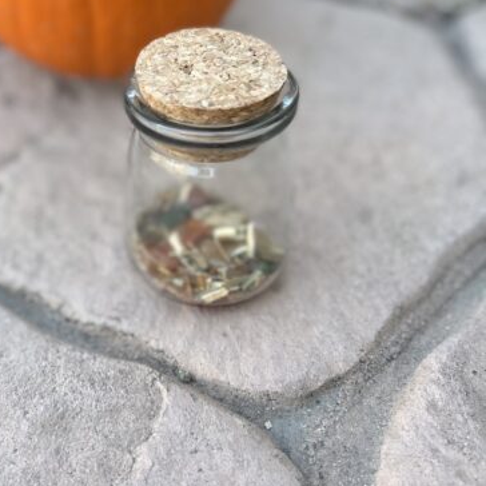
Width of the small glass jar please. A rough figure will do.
about 5 centimeters
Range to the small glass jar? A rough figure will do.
about 46 centimeters
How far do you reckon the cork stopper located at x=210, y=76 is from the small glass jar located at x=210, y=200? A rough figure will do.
about 7 centimeters
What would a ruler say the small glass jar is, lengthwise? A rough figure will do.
about 8 centimeters
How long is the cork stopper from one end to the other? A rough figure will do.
about 4 centimeters
